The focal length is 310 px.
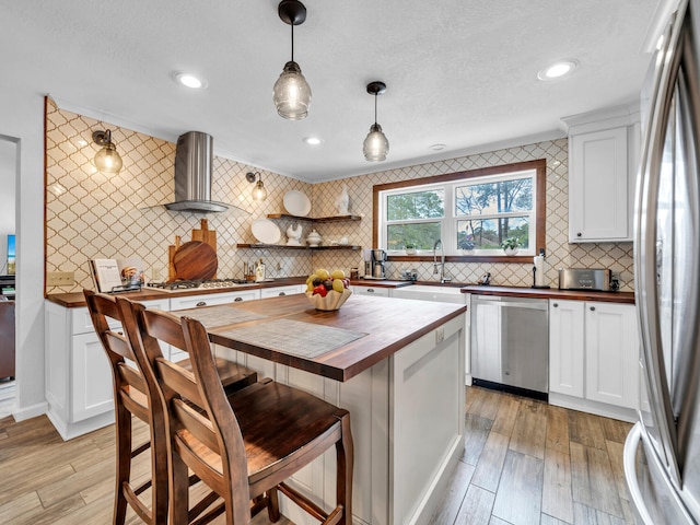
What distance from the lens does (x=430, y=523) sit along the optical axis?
55.6 inches

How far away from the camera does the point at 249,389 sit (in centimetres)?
125

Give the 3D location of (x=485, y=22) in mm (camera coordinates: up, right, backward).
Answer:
(1216, 684, -1576)

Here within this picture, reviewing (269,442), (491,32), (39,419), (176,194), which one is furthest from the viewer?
(176,194)

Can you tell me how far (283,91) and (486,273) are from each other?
111 inches

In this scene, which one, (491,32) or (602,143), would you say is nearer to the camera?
(491,32)

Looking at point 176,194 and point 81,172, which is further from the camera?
point 176,194

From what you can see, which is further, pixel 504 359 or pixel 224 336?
pixel 504 359

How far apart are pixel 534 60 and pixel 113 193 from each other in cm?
335

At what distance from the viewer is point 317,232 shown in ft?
15.8

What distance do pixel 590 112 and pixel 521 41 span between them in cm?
130

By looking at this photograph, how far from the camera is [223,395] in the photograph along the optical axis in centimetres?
75

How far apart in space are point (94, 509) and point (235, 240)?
2.70m

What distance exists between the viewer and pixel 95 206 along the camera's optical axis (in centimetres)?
262

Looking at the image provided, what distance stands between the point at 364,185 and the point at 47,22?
3.26m

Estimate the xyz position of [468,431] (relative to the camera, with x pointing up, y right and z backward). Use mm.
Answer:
(-1174, 824, -2162)

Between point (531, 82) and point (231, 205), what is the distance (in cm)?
302

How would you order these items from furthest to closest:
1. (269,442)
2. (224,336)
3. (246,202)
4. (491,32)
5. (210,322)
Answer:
(246,202) > (491,32) > (210,322) > (224,336) > (269,442)

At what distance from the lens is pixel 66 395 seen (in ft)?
6.81

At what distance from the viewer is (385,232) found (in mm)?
4246

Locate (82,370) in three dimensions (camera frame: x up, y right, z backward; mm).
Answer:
(-724, -1797, -2092)

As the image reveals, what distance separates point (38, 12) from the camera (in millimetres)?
1517

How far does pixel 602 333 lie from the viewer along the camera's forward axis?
235 cm
